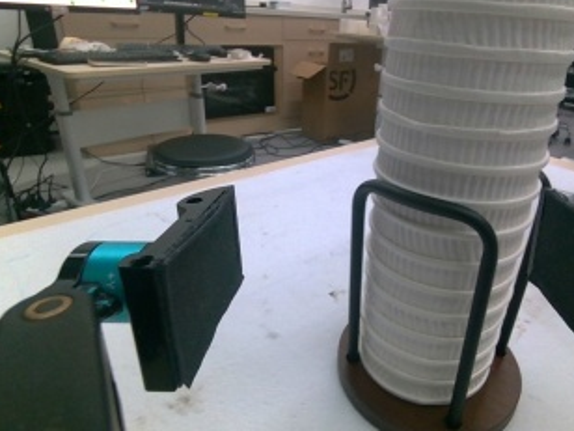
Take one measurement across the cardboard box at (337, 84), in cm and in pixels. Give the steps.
Actual size: about 61.4 cm
Endpoints: (337, 43), (337, 139)
Apparent size = 139 - 43 = 96 px
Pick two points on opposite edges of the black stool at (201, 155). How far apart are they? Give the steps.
Actual size: about 30.6 cm
Endpoints: (148, 155), (252, 155)
Apparent size = 252 - 148 = 104 px
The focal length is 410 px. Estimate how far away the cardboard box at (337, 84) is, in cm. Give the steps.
Depth = focal length * actual size / apparent size = 410 * 61.4 / 96 = 262.2 cm
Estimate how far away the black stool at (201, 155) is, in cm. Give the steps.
Depth = focal length * actual size / apparent size = 410 * 30.6 / 104 = 120.6 cm
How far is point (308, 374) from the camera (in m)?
0.236
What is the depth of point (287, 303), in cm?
29.3
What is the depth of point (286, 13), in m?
2.713
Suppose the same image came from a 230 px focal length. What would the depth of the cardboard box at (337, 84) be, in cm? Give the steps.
Depth = focal length * actual size / apparent size = 230 * 61.4 / 96 = 147.1 cm
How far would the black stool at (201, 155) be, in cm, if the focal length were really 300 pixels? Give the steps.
Depth = focal length * actual size / apparent size = 300 * 30.6 / 104 = 88.3 cm
